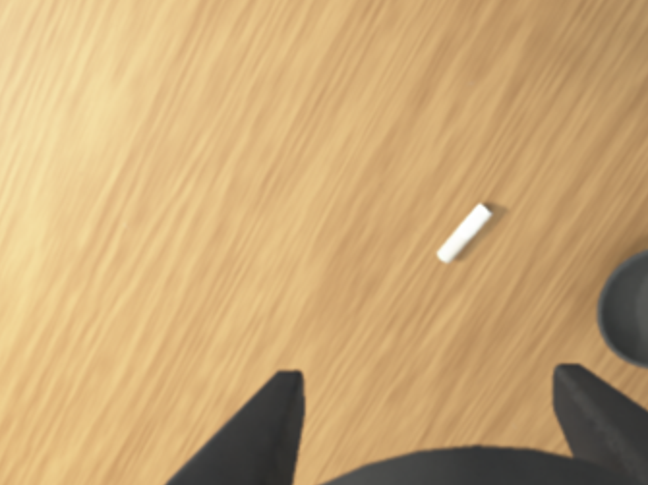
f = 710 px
Q1. I'd like to know the distance between pixel [260, 124] and the battery located at [465, 232].
A1. About 5.9 inches

Q2. How far off is pixel [153, 265] from pixel [55, 109]?
A2. About 4.7 inches

Q3. Now find how far pixel [517, 427] is from pixel [519, 300].
A3. About 3.8 inches

Q4. Depth estimate for the battery located at [465, 232], please.
A4. About 17.9 inches

Q5. Guess how far pixel [519, 300] is from the lens.
A5. About 18.7 inches

Q6. Along the viewing direction, how far away is pixel [153, 265]?
A6. About 19.3 inches

Q7. How far is pixel [55, 109] from where the picture was taken?
A7. About 18.2 inches

